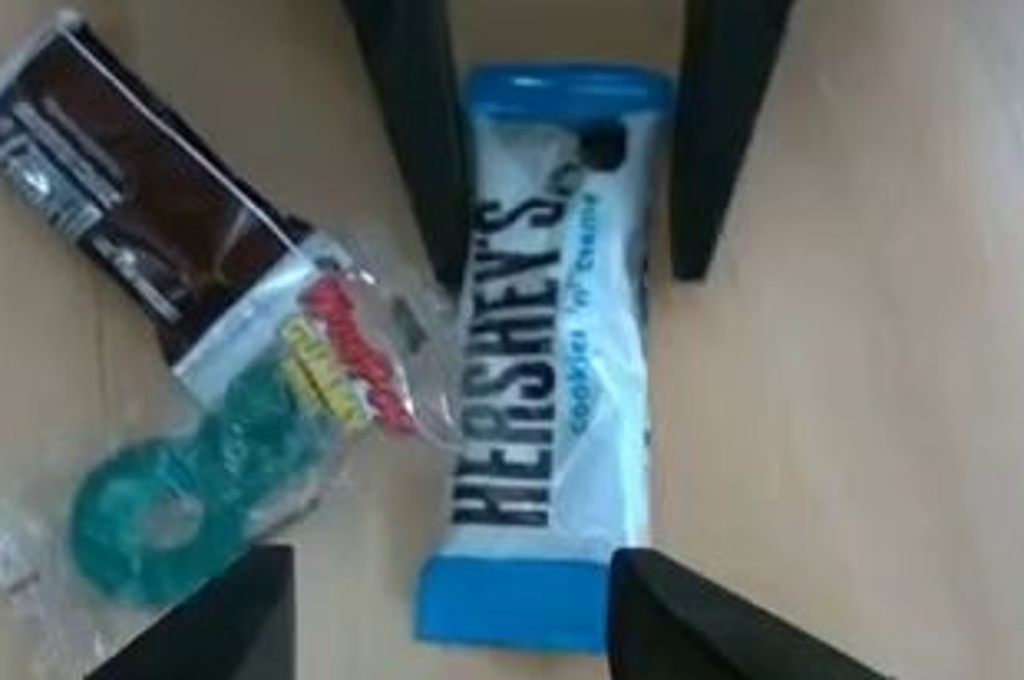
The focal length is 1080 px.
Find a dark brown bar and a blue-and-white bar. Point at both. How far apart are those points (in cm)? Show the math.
Dark brown bar: at (130, 186), depth ≈ 16.9 cm
Blue-and-white bar: at (546, 387), depth ≈ 15.0 cm
Offset in the image plane ≈ 7.0 cm
Depth offset = 16.9 - 15.0 = 1.9 cm
Straight-line distance = √(offset in the image plane² + depth offset²) = √(7.0² + 1.9²) = 7.3 cm
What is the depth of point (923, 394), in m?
0.160
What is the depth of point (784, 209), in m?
0.172
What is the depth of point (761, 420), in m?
0.161
